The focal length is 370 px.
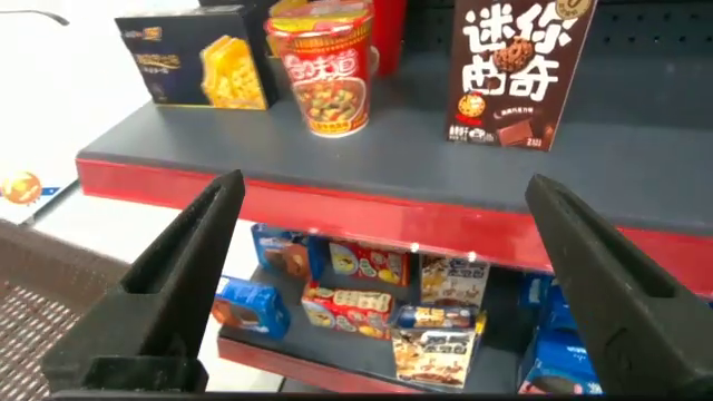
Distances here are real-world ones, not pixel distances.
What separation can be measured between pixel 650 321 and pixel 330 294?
536 mm

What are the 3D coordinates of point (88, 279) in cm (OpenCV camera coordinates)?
(-25.1, 7.2, 33.8)

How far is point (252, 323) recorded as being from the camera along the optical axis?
603mm

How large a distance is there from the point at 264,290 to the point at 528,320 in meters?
0.435

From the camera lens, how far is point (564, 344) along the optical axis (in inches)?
17.79

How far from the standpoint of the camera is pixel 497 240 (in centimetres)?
28.2

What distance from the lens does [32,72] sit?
1.416 m

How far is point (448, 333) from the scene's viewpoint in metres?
0.465

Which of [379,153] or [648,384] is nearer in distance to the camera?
[648,384]

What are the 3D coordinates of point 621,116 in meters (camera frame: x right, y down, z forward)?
(0.248, -0.080, 0.348)

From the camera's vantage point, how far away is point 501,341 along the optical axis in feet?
1.931

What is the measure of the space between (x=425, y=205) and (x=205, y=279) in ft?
0.702

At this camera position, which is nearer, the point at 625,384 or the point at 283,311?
the point at 625,384

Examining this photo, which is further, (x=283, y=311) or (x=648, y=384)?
(x=283, y=311)

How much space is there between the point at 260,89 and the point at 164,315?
354 mm

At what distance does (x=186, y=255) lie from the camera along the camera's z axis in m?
0.087

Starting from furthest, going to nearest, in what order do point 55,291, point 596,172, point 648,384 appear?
point 55,291
point 596,172
point 648,384

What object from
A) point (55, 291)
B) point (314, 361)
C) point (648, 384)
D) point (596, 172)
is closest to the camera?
point (648, 384)

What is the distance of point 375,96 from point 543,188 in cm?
31.7

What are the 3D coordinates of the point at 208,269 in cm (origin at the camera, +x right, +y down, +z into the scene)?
(-4.0, 1.8, 9.8)

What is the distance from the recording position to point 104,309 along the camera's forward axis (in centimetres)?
7.4

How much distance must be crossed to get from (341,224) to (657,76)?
0.375 meters

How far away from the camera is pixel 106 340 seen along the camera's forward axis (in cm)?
6.8
